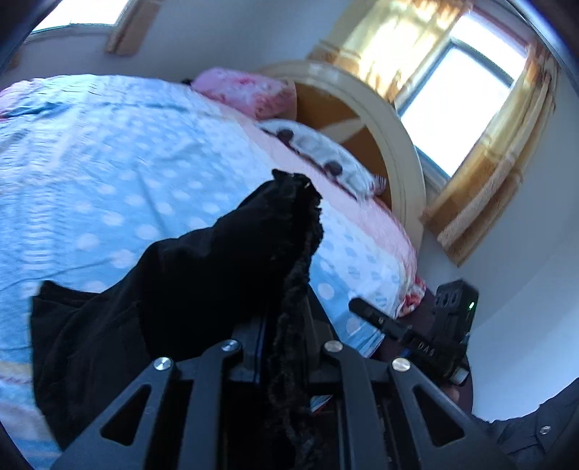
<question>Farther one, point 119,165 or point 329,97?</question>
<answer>point 329,97</answer>
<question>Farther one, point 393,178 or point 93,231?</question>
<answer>point 393,178</answer>
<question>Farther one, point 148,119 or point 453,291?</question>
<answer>point 148,119</answer>
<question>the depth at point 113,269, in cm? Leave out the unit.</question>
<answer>20.0</answer>
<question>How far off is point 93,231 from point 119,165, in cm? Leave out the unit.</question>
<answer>17.2</answer>
